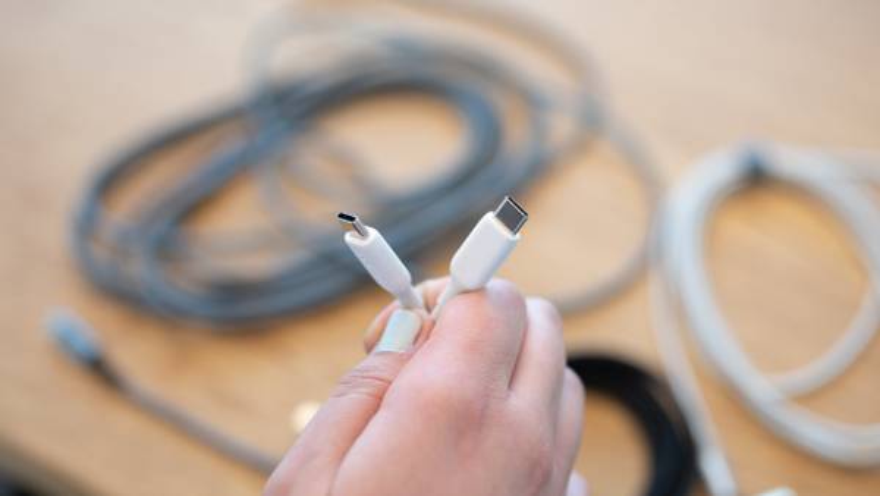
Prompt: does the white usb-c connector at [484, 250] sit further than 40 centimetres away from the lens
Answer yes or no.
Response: No

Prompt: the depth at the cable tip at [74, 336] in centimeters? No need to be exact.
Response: 42

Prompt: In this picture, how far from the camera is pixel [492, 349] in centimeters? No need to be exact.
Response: 28

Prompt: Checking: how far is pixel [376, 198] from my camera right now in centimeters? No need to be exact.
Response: 49

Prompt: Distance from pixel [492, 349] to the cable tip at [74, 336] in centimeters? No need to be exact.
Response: 21

